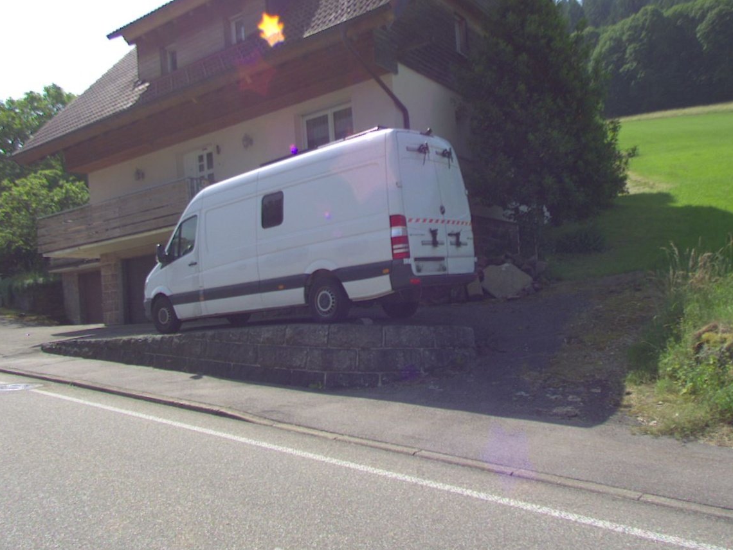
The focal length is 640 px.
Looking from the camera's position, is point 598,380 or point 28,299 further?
point 28,299

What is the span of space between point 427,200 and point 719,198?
1494cm

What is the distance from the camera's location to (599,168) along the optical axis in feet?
47.0

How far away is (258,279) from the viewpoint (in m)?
10.2

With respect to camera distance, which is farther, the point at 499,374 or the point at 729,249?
the point at 729,249

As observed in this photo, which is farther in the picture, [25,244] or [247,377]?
[25,244]

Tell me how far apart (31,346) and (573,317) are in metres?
13.4

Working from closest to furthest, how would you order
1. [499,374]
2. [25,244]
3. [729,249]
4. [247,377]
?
[499,374] < [247,377] < [729,249] < [25,244]

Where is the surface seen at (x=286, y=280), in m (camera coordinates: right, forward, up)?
(-1.23, 9.84, -0.09)

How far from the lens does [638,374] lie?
742 cm

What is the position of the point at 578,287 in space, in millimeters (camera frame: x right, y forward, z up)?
(3935, 11946, -220)

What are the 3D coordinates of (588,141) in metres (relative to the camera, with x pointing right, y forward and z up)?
(4.89, 14.20, 2.85)

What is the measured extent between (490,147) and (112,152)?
35.9 ft

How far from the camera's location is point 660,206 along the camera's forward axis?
838 inches

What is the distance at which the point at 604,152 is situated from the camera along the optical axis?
47.8 ft

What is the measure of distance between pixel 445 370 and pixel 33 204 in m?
25.1

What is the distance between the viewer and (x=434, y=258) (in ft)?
28.8

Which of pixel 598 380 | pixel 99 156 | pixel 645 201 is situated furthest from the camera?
pixel 645 201

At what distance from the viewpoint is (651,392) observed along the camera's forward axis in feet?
22.5

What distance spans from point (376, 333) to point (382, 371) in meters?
0.51

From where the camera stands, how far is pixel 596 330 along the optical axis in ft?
30.5

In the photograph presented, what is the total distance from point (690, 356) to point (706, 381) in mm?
543

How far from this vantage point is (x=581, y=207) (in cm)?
1539
